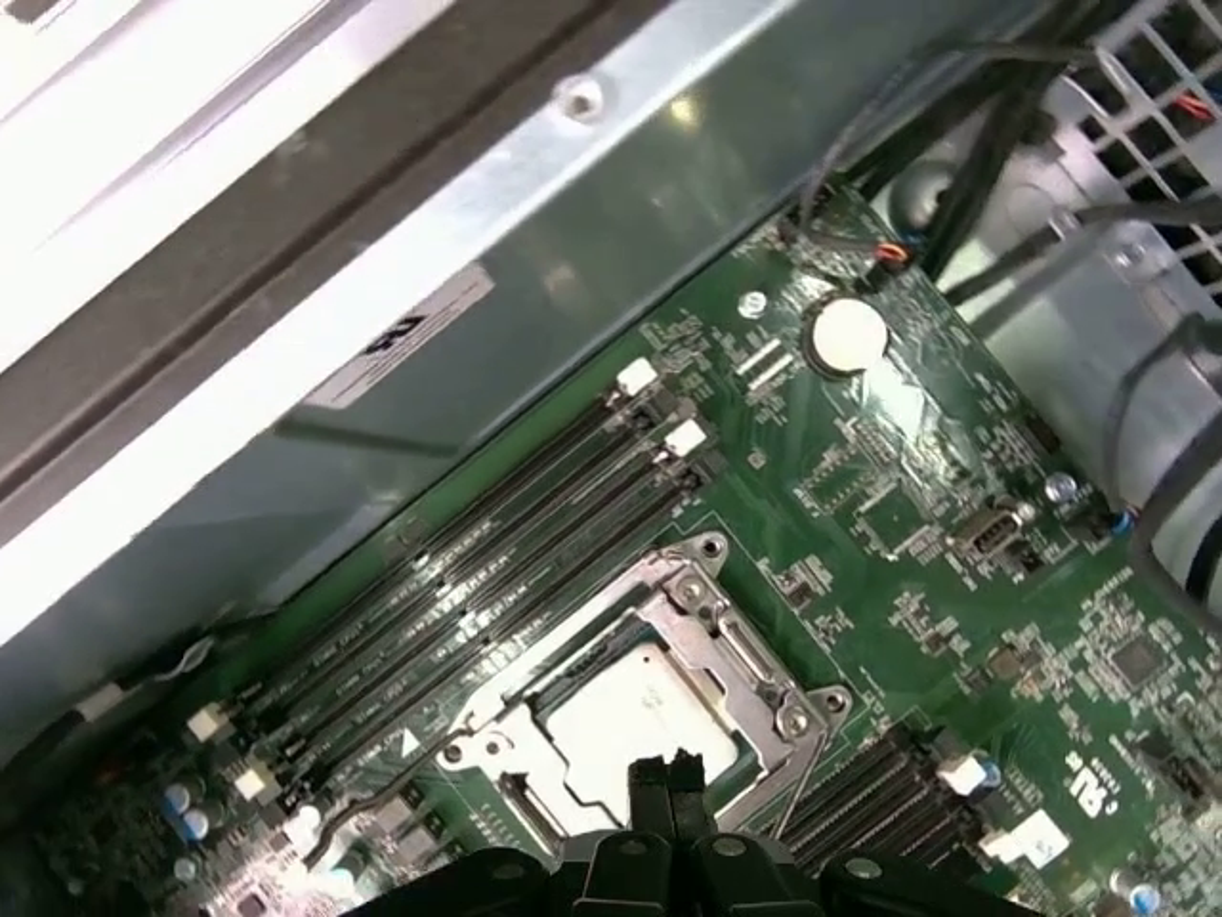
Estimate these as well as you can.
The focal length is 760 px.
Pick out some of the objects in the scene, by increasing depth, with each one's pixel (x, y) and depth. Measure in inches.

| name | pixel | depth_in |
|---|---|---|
| black cable | [1201, 455] | 6.3 |
| black cable | [37, 753] | 6.5 |
| black cable | [821, 172] | 7.2 |
| black cable | [1207, 211] | 7.7 |
| black RAM slot | [961, 864] | 8.0 |
| black RAM slot | [934, 845] | 8.1 |
| black RAM slot | [923, 814] | 8.2 |
| black RAM slot | [881, 761] | 8.2 |
| black RAM slot | [856, 822] | 8.2 |
| green motherboard | [871, 490] | 8.4 |
| black cable | [382, 797] | 8.4 |
| black cable | [1205, 562] | 8.4 |
| black RAM slot | [346, 663] | 8.5 |
| black cable | [961, 207] | 8.7 |
| black cable | [1190, 329] | 8.9 |
| black cable | [875, 170] | 9.0 |

